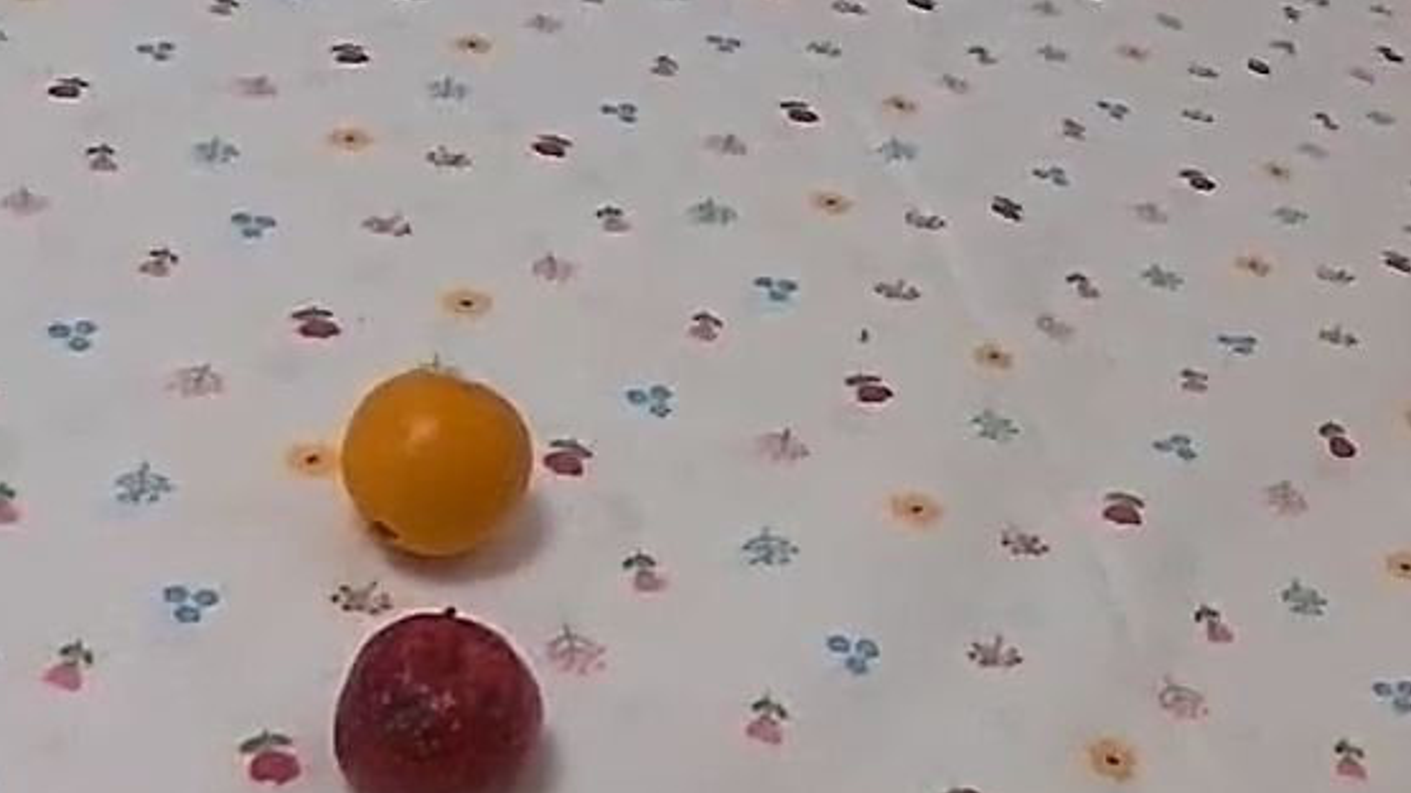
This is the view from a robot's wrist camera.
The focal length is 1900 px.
Reading the photo as a north-up map, which of the small orange fruit at column 438, row 458 or the red fruit at column 438, row 718 would you reach first when walking in from its northern edge?
Answer:
The small orange fruit.
After flipping this image so top swaps with bottom, is the red fruit at column 438, row 718 on the left or right?
Answer:
Left.
With image rows numbered from the top starting at zero, is the row number of the small orange fruit at column 438, row 458 smaller than that of the red fruit at column 438, row 718?
Answer:
Yes.
